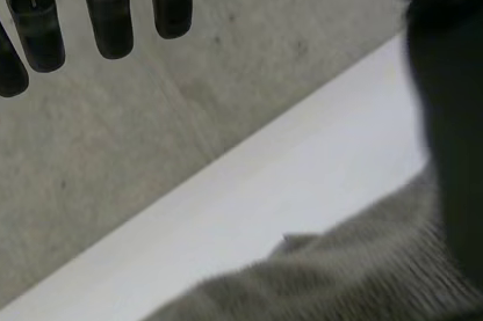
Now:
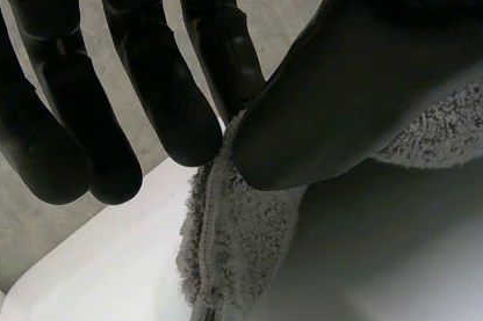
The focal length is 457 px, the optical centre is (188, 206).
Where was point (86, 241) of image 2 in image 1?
out of view
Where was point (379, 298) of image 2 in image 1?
out of view
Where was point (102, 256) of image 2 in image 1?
out of view
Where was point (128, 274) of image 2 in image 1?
out of view
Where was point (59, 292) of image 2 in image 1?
out of view
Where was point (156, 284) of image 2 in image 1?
out of view
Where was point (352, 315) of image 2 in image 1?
out of view
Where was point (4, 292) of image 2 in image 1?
out of view
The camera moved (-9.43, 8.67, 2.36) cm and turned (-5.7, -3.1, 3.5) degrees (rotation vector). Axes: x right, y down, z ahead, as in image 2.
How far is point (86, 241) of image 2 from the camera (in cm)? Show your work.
In image 1: out of view, so can't triangulate
Estimated depth ≈ 58.4 cm
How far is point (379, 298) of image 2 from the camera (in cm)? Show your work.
In image 1: out of view, so can't triangulate
Estimated depth ≈ 20.6 cm
